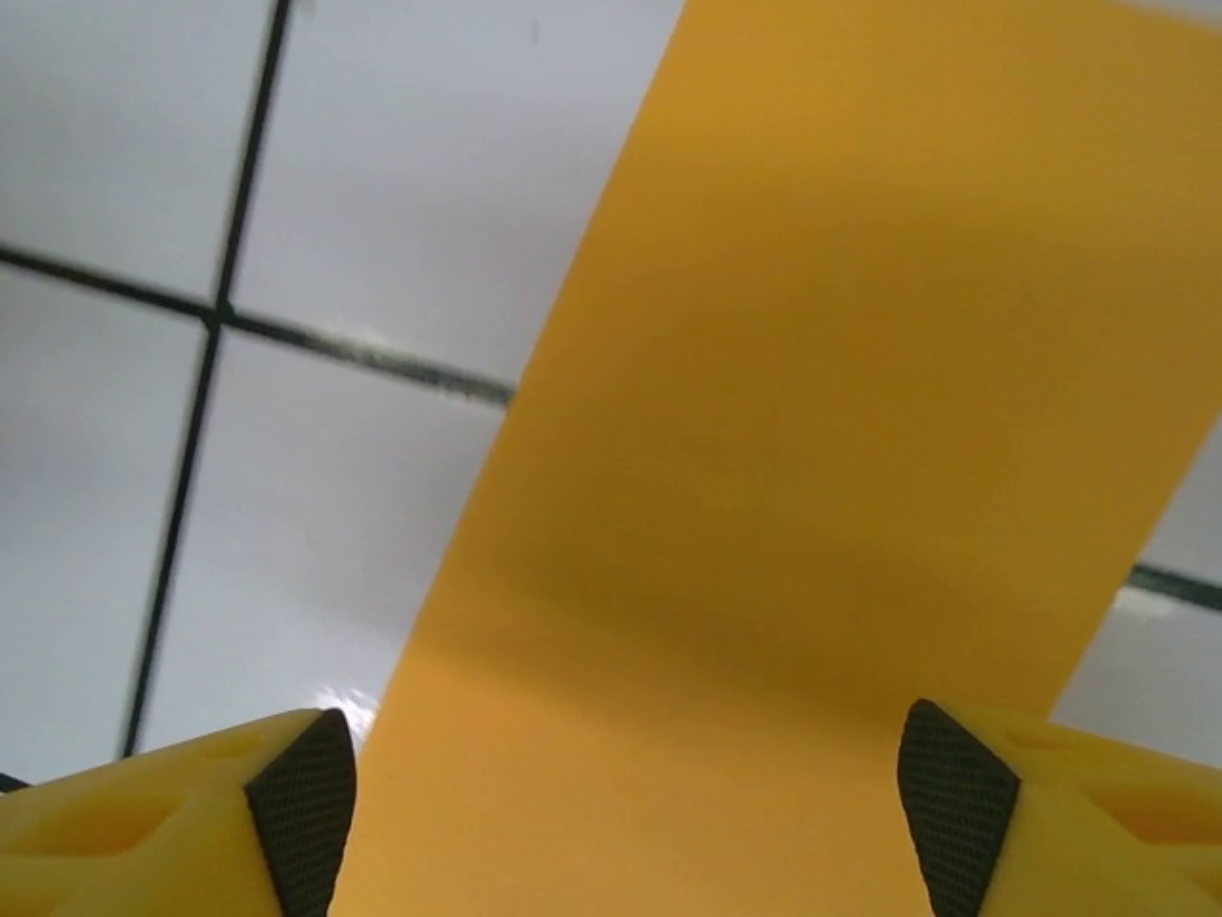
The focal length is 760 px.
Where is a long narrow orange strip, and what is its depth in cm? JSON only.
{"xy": [867, 402], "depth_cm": 11.5}
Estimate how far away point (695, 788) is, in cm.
12.4
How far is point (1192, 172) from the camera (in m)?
0.106
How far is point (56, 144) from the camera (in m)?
0.137
